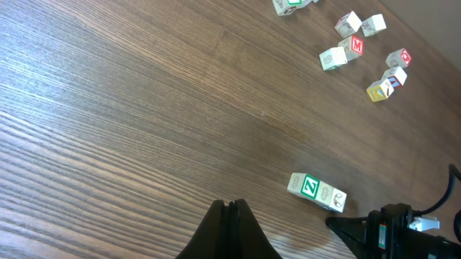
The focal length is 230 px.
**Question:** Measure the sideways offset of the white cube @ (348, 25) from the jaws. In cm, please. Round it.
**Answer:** right: 21 cm

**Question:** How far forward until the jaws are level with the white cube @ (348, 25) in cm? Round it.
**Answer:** ~39 cm

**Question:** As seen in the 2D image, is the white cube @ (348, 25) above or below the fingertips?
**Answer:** above

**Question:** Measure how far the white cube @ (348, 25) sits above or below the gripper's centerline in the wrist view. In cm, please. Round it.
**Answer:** up: 6 cm

